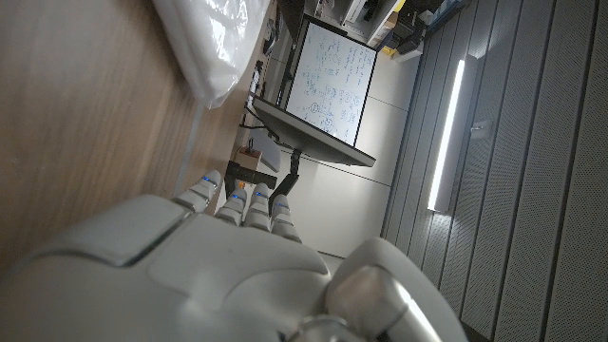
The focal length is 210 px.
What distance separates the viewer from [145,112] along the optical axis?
15.5 centimetres

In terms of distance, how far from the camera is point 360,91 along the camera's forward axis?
213.3 centimetres

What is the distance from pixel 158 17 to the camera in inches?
5.57

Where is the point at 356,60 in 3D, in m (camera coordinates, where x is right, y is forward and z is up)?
(0.576, 2.134, 1.085)

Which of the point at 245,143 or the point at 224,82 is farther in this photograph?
the point at 245,143

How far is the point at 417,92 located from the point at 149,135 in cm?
281.8

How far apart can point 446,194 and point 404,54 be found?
1.57 m

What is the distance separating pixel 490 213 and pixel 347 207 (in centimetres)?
123.3

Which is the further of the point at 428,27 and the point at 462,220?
the point at 428,27

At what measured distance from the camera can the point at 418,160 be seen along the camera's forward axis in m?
2.12

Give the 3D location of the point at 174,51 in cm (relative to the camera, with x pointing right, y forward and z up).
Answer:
(-9.7, 16.2, 8.9)

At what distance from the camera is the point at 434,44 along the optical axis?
2342mm

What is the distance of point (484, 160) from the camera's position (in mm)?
1480

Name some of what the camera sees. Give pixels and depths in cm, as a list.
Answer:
- tissue (214, 43): 16.6 cm

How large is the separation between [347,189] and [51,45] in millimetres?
2377

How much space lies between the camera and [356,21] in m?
2.29

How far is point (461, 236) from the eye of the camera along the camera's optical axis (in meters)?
1.50

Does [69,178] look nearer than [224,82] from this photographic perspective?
Yes
